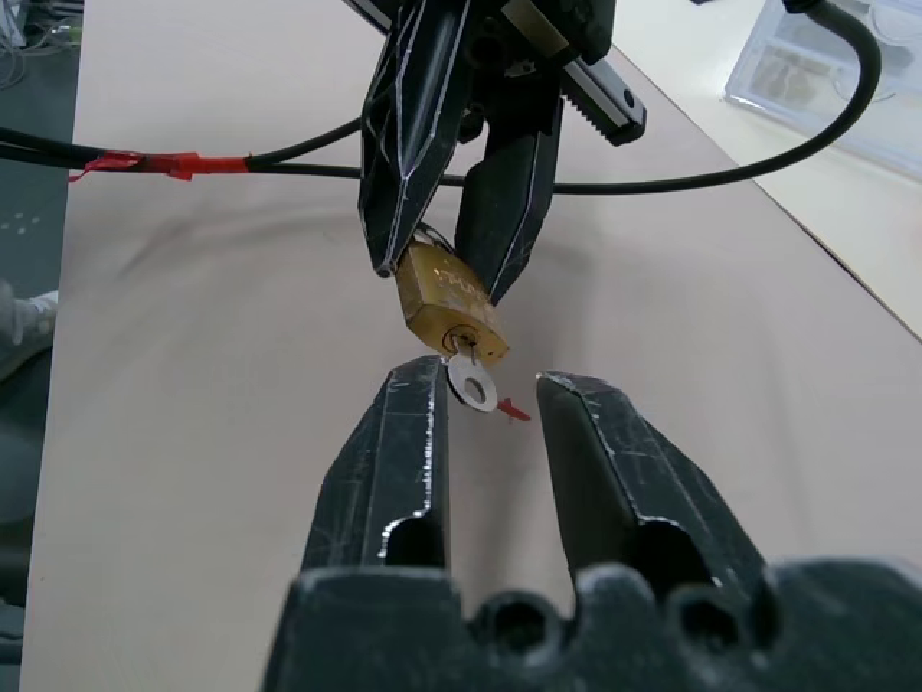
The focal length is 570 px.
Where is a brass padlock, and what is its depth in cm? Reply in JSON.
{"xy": [450, 310], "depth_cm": 11.7}
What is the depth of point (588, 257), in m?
0.295
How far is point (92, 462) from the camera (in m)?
0.195
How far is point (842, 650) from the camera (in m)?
0.047
